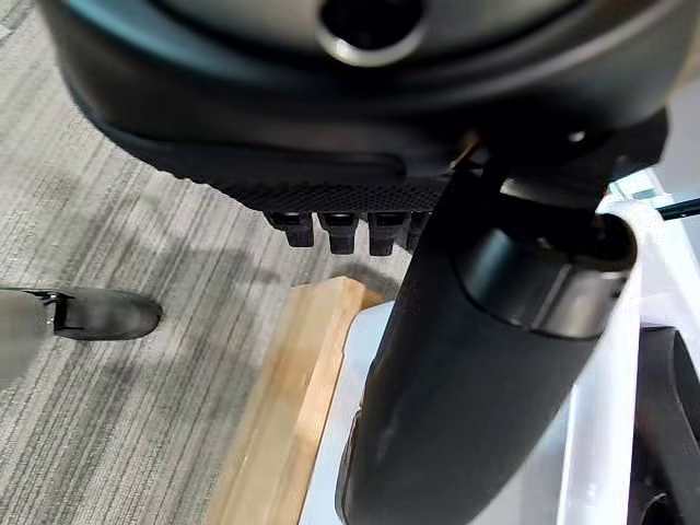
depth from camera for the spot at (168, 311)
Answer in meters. 0.511 meters from the camera.
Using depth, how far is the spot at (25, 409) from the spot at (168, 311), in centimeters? I get 20.1 centimeters.
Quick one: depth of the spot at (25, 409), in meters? It's 0.421 meters away.
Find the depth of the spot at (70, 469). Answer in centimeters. I'd say 43.6 centimeters.
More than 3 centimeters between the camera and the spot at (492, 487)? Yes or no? Yes.
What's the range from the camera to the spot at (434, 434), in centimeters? The camera is 6.8 centimeters from the spot at (434, 434).
